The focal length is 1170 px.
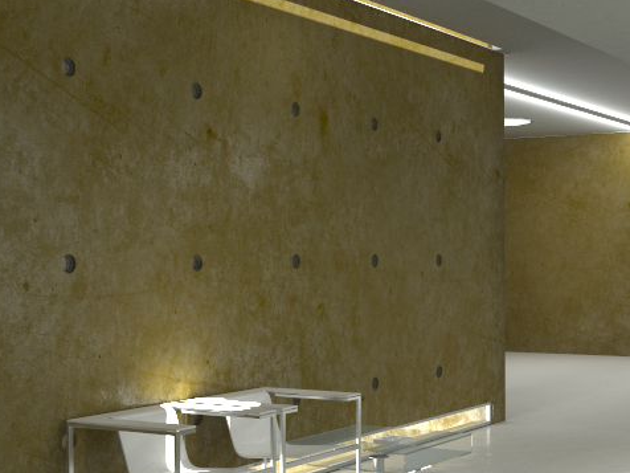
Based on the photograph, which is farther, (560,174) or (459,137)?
(560,174)

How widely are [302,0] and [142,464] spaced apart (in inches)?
131

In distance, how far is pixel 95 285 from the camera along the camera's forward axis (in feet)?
20.5

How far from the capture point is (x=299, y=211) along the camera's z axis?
7.80 m

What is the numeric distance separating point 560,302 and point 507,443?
337 inches

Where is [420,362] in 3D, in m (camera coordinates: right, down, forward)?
(0.82, 0.98, 9.14)

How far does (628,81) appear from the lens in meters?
12.0

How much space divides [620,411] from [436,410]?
250 centimetres

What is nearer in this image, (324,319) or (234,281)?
(234,281)

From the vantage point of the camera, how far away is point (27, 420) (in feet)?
19.2

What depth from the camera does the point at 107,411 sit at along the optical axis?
20.7ft

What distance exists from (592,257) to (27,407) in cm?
1258

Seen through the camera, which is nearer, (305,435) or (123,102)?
(123,102)

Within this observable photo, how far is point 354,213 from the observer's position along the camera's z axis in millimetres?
8361

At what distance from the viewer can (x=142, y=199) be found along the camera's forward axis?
6.56m

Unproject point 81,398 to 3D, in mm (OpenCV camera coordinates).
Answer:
(-1192, 830, 6163)

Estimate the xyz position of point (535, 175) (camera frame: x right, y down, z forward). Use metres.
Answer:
(3.36, -0.93, 17.69)

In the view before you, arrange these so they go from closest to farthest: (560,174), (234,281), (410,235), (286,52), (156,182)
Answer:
(156,182)
(234,281)
(286,52)
(410,235)
(560,174)

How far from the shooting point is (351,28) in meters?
8.36

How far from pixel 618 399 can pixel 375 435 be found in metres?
4.92

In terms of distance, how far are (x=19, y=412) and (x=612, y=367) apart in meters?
10.8

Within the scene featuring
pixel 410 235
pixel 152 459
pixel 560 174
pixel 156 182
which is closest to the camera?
pixel 152 459

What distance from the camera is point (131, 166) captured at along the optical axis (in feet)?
21.3
